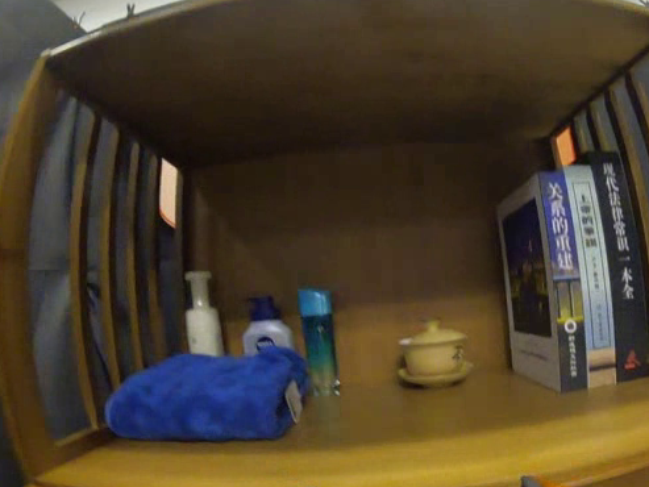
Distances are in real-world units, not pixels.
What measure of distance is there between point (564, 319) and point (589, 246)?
8.6cm

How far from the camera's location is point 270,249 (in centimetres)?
60.4

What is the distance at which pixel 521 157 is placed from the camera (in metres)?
0.588

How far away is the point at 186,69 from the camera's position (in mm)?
408

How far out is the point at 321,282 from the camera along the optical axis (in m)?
0.587

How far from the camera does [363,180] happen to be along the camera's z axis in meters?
0.608

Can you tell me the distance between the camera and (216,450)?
1.010 ft

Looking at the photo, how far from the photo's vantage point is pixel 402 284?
1.878 feet

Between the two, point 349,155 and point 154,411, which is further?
point 349,155

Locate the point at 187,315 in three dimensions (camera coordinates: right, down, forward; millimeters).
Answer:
(-184, 100, 546)

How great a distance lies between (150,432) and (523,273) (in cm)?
43.5

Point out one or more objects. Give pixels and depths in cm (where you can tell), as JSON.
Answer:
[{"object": "lidded cup", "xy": [433, 353], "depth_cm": 46.7}, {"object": "wooden tabletop", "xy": [416, 438], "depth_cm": 28.6}, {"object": "blue towel", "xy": [206, 396]}]

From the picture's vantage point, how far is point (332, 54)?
413 millimetres

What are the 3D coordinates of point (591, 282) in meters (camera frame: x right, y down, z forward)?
(0.253, 0.035, 0.355)

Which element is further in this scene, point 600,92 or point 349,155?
point 349,155

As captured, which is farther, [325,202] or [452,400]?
[325,202]

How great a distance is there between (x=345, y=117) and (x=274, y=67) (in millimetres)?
157

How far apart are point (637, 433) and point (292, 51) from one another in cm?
47.9
